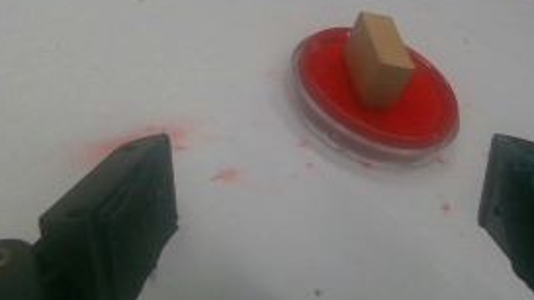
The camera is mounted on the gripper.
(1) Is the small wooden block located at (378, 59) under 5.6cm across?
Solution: Yes
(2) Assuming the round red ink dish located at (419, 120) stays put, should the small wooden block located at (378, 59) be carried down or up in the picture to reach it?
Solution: Down
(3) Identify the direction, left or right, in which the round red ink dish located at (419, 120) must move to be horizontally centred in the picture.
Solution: Left
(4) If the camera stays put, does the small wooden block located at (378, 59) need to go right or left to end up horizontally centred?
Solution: Left
